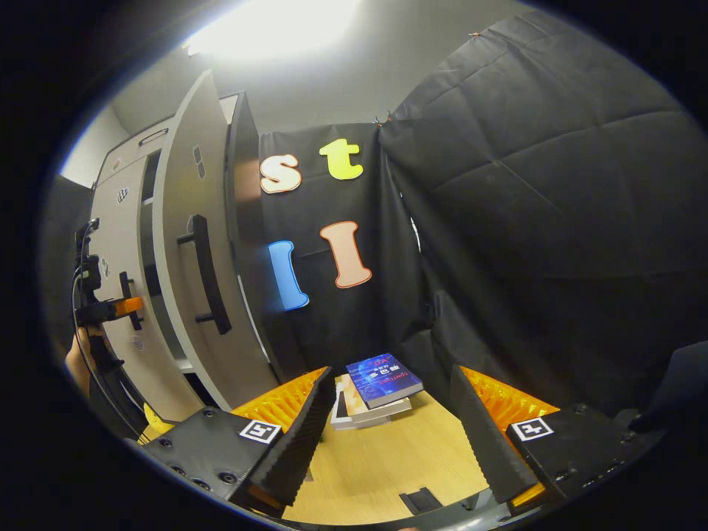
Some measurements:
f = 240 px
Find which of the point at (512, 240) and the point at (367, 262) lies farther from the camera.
point at (367, 262)
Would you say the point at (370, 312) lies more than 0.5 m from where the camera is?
yes
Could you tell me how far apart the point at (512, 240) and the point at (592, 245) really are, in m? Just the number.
0.234
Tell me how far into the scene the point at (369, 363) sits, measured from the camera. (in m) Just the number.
0.722
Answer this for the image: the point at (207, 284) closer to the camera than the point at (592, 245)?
yes
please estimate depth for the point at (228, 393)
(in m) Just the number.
0.215
